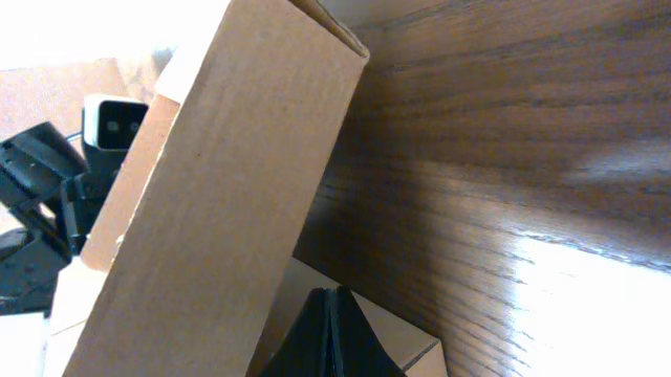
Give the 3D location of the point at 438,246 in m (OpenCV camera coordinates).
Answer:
(0.035, 0.020, 0.113)

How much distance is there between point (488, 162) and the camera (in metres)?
0.087

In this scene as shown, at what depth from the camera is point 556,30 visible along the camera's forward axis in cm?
6.5

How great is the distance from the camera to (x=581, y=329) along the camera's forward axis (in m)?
0.081

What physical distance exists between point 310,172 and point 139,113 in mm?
269

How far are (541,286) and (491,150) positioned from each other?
0.037 metres

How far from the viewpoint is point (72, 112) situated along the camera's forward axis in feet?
2.541

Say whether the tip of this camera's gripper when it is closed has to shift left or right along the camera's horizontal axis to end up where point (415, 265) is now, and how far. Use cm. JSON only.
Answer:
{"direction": "right", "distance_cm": 3.1}

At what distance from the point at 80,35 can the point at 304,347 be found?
0.775 meters

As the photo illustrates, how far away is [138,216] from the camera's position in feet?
0.205

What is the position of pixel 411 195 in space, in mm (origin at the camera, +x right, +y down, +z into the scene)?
(27, 3, 115)

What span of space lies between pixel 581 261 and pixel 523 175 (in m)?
0.023

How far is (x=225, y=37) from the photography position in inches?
2.60

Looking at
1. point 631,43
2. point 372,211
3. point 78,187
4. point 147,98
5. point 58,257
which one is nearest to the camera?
point 631,43

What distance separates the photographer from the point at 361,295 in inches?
6.73

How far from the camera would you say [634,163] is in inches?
2.45

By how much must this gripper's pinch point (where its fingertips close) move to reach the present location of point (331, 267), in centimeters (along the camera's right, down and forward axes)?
(0.0, 1.0, 9.4)

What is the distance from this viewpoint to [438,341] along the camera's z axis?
0.127 meters

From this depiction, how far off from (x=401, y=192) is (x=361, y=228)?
36 mm

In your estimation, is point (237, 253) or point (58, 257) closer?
point (237, 253)

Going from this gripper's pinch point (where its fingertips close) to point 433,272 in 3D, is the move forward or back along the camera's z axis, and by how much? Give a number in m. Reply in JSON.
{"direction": "forward", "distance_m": 0.024}

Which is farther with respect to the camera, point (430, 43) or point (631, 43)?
point (430, 43)

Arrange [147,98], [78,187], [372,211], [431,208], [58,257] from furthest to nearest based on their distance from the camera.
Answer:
1. [147,98]
2. [58,257]
3. [78,187]
4. [372,211]
5. [431,208]

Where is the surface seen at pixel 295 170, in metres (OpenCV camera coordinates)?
(-0.009, -0.004, 0.081)

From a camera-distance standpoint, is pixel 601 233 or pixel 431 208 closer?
pixel 601 233

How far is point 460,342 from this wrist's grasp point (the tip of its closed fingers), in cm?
5.6
